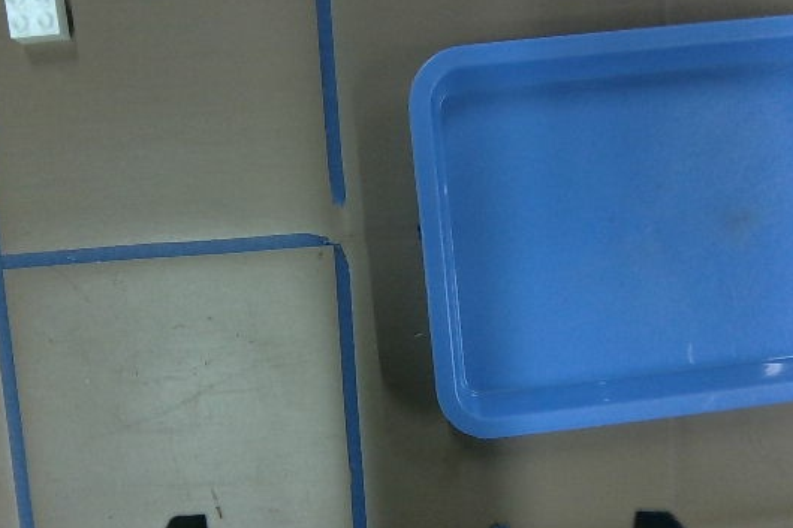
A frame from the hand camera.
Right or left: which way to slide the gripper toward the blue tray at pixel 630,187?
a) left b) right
b) right
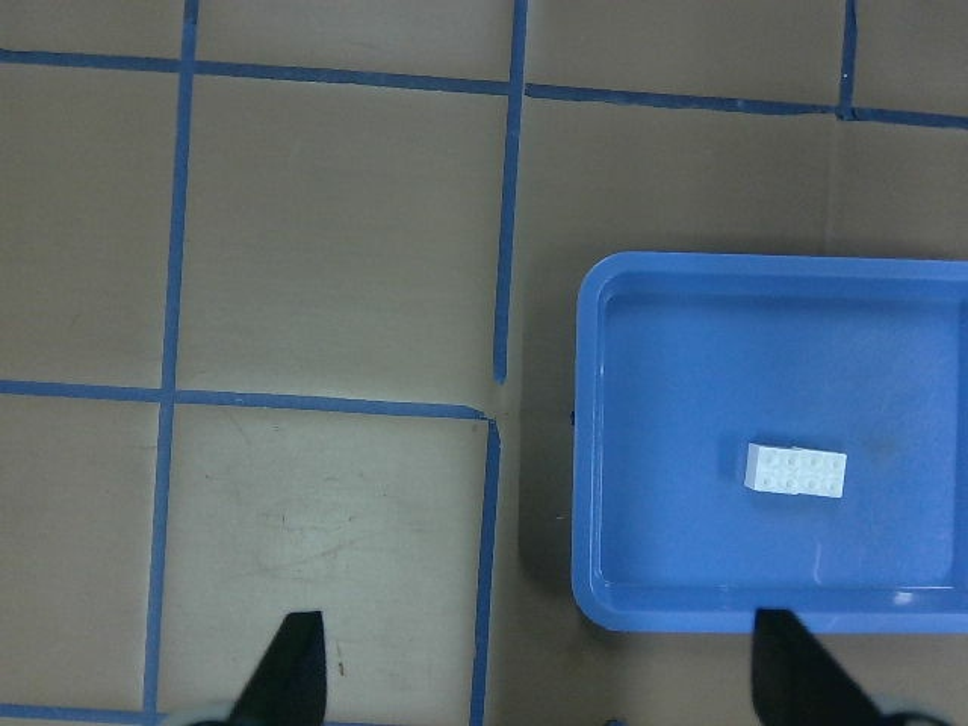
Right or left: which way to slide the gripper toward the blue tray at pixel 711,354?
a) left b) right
b) right
